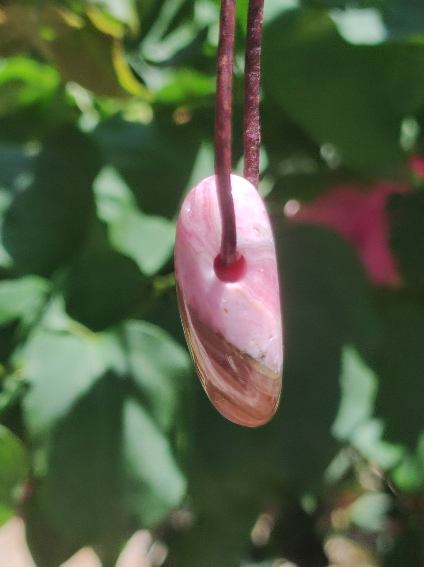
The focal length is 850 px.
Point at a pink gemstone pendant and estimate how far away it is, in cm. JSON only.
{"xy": [231, 303], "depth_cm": 11.4}
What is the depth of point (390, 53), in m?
0.157
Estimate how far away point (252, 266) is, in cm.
11.5
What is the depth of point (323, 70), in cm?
15.9
